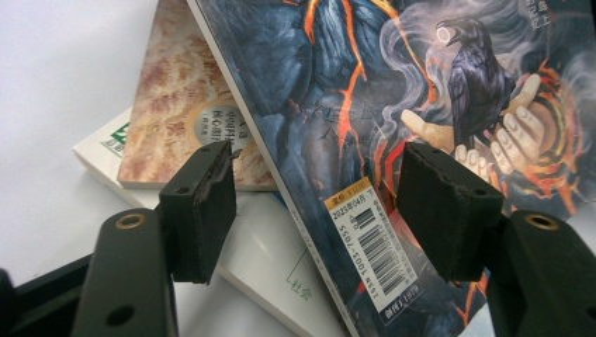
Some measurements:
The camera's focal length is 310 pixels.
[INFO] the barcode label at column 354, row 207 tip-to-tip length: 39 mm
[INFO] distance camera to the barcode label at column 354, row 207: 102 mm
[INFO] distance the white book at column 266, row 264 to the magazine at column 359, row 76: 75 mm
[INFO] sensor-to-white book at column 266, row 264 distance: 110 mm
